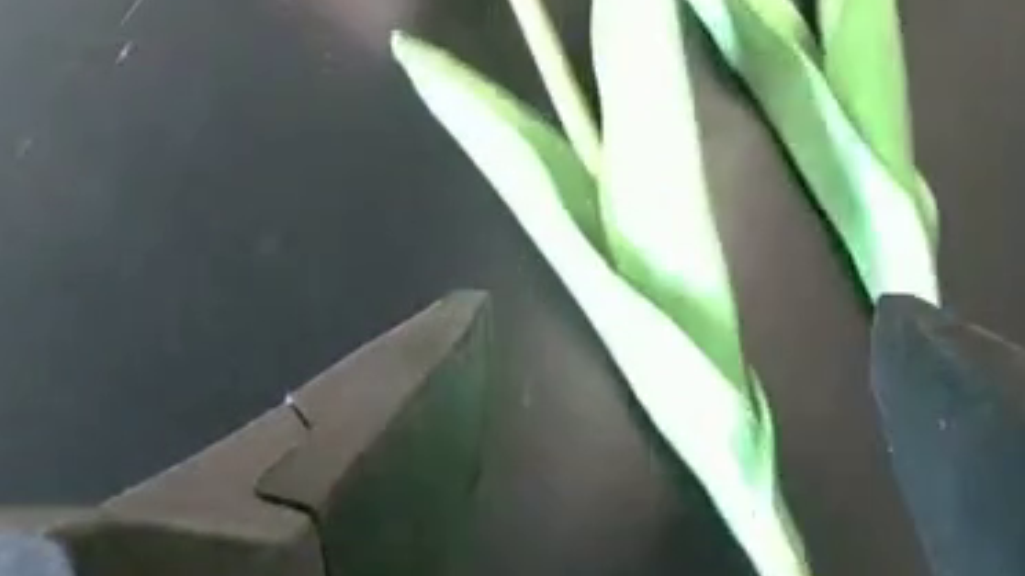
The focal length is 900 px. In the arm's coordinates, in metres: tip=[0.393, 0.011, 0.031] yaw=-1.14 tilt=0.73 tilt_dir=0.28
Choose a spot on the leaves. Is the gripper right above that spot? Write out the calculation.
Leaves: at (662, 205)
Going straight down, the gripper lands at: (661, 372)
Gap right in the image ≈ -0.001 m
Gap up in the image ≈ 0.025 m
Image right, in the arm's axes = (cos(yaw), sin(yaw)) = (cos(-1.14), sin(-1.14)) = (0.418, -0.909)
Image up, in the arm's axes = (-sin(yaw), cos(yaw)) = (0.909, 0.418)
Move = gap right · image right + gap up · image up = -0.001 · (0.418, -0.909) + 0.025 · (0.909, 0.418) = (0.022, 0.011) m
Goal = tip + move = (0.393, 0.011) + (0.022, 0.011) = (0.415, 0.022) m
Length of the move = √(0.022² + 0.011²) = 0.025 m
Lined up (within 0.02 m)? 0.025 ≥ 0.02, so no
